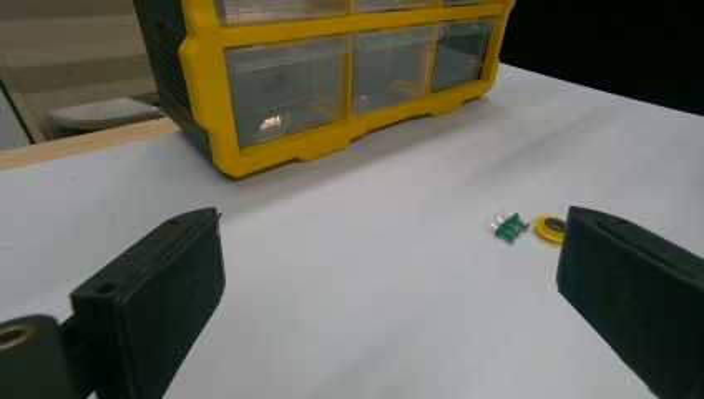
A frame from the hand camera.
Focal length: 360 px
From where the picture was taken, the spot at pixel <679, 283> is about 61 mm away.
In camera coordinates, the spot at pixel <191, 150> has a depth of 349 mm.
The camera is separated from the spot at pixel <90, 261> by 228 mm.
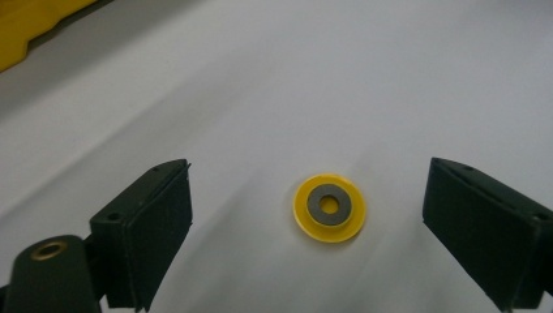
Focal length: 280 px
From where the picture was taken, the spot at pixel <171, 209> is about 78 mm away.
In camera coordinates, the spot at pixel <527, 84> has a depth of 151 mm.
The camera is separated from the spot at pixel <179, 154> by 136 mm.
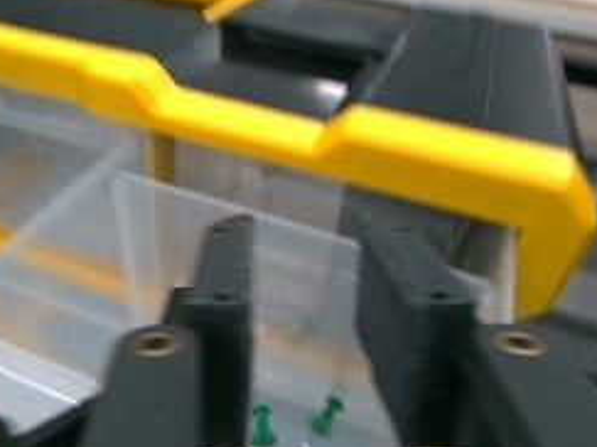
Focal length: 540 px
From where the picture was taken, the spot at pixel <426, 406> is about 84 mm away.
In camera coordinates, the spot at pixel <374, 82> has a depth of 175 mm.
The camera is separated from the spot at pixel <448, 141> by 148 mm.
